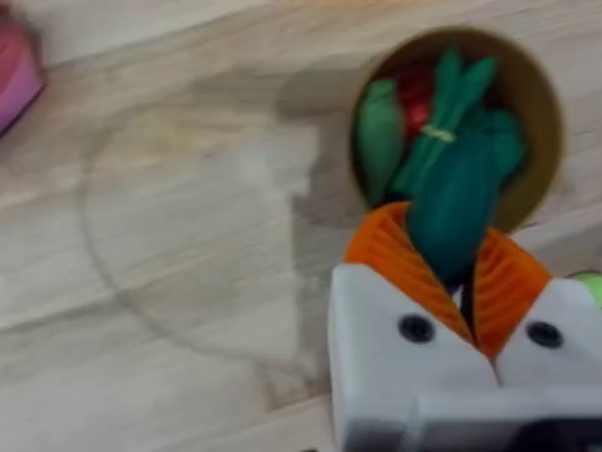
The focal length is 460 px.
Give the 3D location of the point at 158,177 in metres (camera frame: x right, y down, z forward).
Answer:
(-0.118, -0.040, 0.384)

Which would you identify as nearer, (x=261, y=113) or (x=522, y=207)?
(x=522, y=207)

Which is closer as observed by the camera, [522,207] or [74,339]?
[522,207]

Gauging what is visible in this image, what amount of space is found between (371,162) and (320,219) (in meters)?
0.102

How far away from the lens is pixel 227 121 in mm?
385

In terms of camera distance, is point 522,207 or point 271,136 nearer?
point 522,207

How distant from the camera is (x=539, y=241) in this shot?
39.0 cm

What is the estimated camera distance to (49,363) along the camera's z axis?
38.3 cm

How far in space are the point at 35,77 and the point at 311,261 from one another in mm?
262

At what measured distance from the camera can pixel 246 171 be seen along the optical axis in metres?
0.386

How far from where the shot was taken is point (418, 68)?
0.333 m

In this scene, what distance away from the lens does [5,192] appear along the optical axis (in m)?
0.383

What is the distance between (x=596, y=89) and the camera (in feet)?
1.280

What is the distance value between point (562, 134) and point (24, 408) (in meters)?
0.460

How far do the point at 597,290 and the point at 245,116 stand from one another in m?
0.341

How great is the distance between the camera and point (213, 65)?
0.384 metres

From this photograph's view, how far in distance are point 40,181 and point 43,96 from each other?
0.228ft

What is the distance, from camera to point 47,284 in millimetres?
383

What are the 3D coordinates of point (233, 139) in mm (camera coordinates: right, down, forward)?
(-56, -72, 385)

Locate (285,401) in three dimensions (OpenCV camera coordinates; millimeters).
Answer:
(-13, 148, 386)

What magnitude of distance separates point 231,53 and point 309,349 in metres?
0.257
